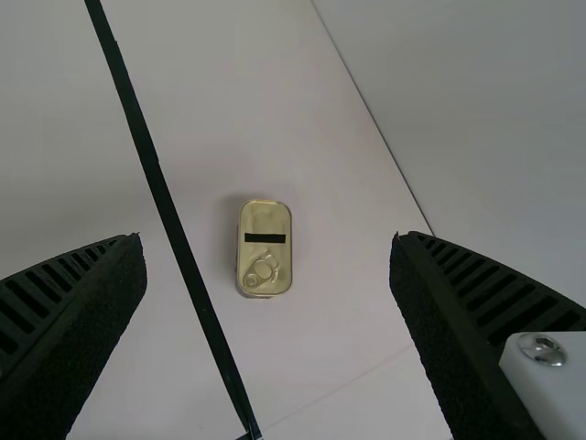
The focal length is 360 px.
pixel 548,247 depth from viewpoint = 35.7 centimetres
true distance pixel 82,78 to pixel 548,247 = 54.9 centimetres
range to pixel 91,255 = 9.9 centimetres
